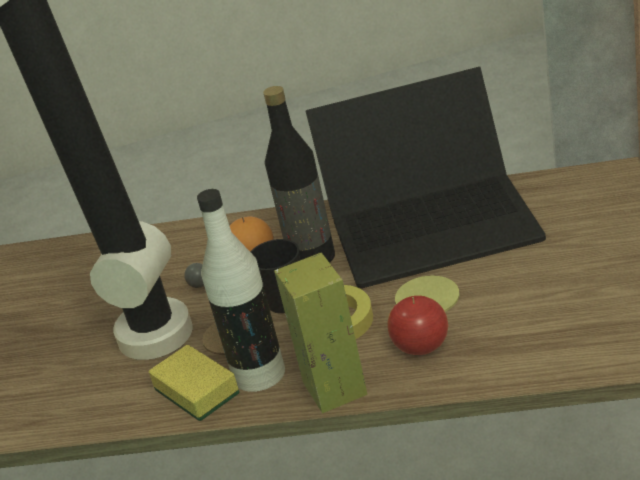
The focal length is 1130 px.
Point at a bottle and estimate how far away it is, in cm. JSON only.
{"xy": [295, 182], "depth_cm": 170.5}
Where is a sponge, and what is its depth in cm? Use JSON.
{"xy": [194, 382], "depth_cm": 156.0}
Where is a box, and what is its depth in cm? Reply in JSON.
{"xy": [321, 331], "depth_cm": 144.7}
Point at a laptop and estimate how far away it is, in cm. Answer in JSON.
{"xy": [418, 178], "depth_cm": 189.3}
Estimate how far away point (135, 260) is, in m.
1.60
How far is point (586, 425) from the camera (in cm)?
242.5
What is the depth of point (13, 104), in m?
3.77
